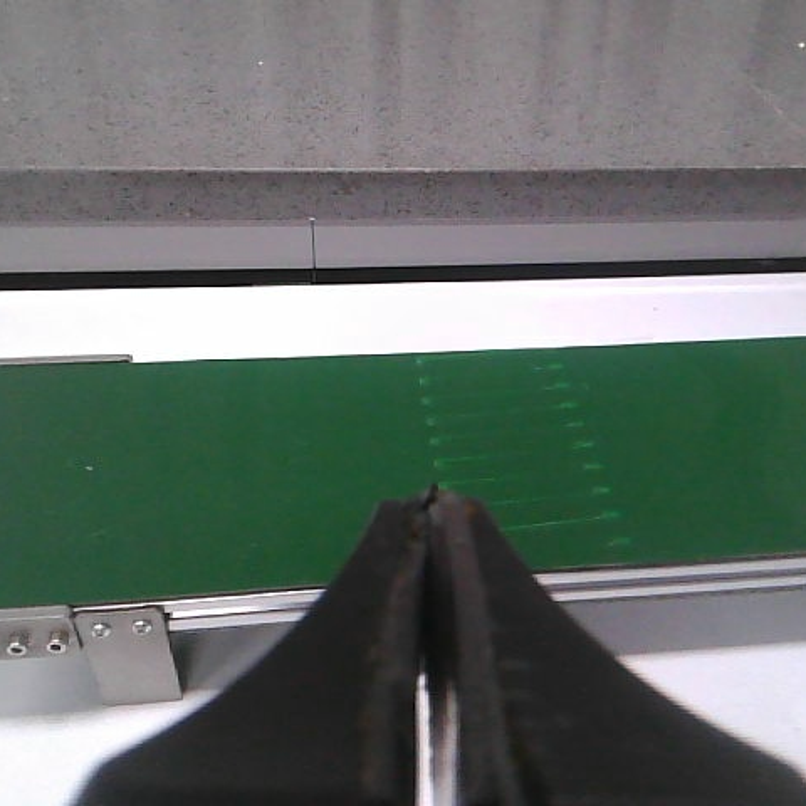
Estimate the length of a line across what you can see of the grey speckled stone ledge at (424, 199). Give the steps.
Real size ~ 3.4 cm
Edges: (424, 171), (424, 218)
Size in the image = 218 - 171 = 47 px
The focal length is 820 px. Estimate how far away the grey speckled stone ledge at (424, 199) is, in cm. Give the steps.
Depth = focal length * real size / size in the image = 820 * 3.4 / 47 = 59.3 cm
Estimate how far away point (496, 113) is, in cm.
63.8
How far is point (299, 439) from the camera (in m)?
0.402
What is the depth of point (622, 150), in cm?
59.9
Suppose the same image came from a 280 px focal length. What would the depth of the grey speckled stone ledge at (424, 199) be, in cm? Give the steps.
Depth = focal length * real size / size in the image = 280 * 3.4 / 47 = 20.3 cm
